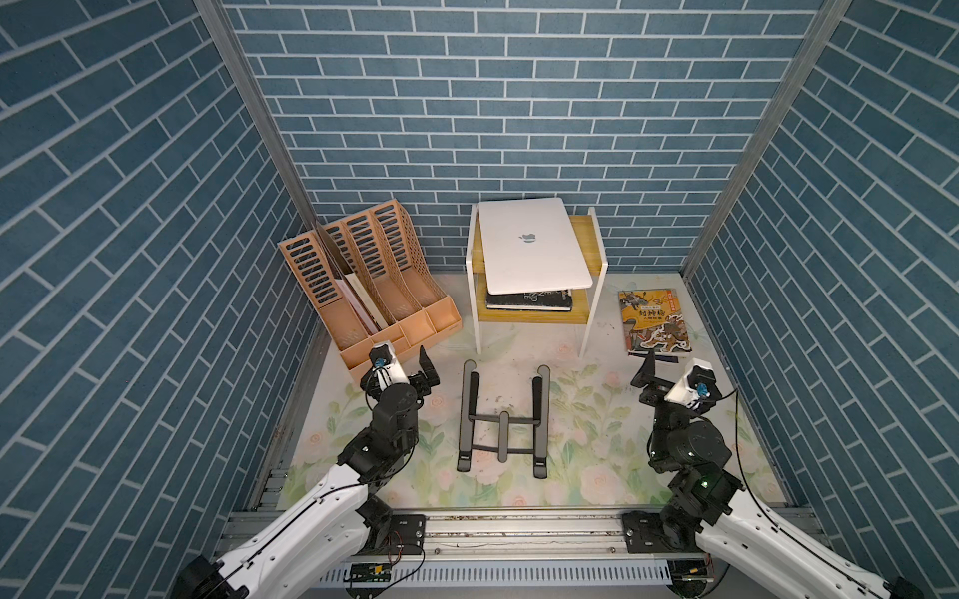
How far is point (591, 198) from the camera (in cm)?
105.6
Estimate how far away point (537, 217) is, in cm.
87.3
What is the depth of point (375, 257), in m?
1.117
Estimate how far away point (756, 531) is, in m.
0.522
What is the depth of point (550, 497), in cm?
80.0
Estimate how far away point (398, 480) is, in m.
0.823
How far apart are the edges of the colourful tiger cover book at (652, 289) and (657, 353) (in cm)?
22.0
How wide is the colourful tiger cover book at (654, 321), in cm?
17.5
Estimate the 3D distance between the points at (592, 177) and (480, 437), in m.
0.738
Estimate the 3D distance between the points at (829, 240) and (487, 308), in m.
0.727
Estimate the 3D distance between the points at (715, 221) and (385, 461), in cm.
108.4
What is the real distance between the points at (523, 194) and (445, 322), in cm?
43.1
